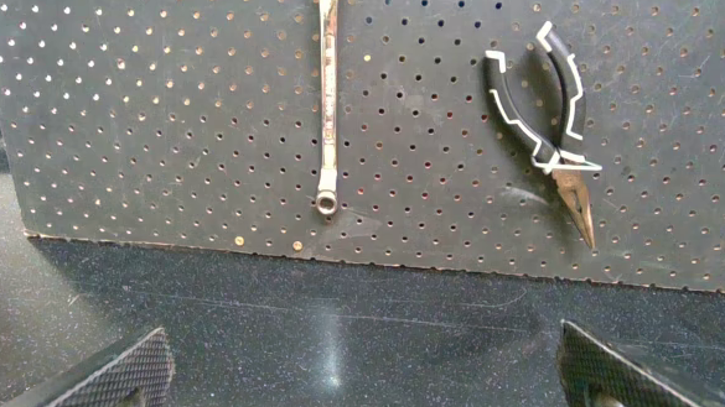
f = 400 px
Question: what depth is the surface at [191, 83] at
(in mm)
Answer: Depth: 314 mm.

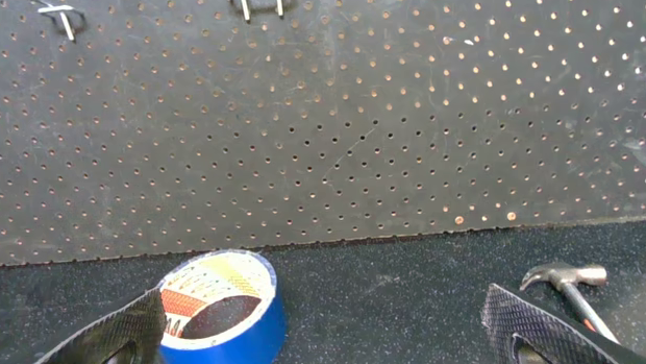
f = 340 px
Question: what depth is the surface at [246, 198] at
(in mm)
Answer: Depth: 335 mm.

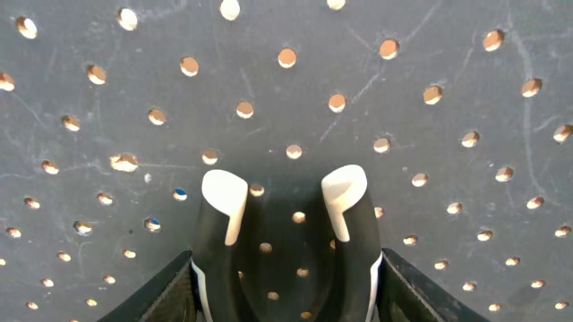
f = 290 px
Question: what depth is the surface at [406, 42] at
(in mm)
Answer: Depth: 75 mm.

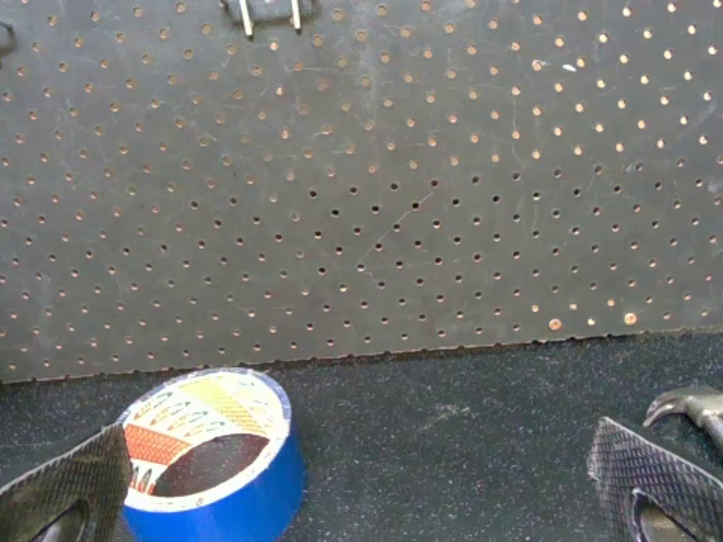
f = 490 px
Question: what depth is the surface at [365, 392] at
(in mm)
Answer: Depth: 321 mm.

